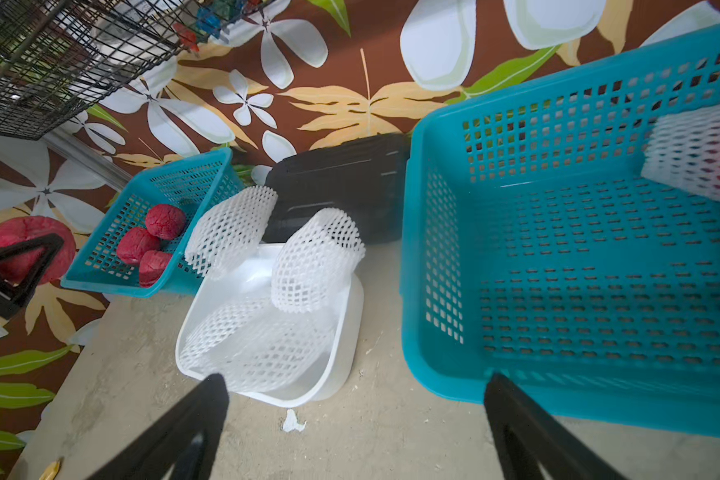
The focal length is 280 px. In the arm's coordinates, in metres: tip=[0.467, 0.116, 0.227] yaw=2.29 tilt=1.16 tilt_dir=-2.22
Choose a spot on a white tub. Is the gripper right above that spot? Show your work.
White tub: at (336, 370)
Where the gripper would land: (454, 433)
Gap right in the image ≈ -0.095 m
Gap up in the image ≈ 0.047 m
Image right, in the arm's axes = (cos(yaw), sin(yaw)) = (cos(2.29), sin(2.29)) = (-0.659, 0.752)
Image up, in the arm's axes = (-sin(yaw), cos(yaw)) = (-0.752, -0.659)
Move = gap right × image right + gap up × image up = -0.095 × (-0.659, 0.752) + 0.047 × (-0.752, -0.659) = (0.027, -0.102) m
Goal = tip + move = (0.467, 0.116) + (0.027, -0.102) = (0.494, 0.014) m
Length of the move = √(0.027² + (-0.102)²) = 0.106 m
Lined up (within 0.02 m)? 0.106 ≥ 0.02, so no
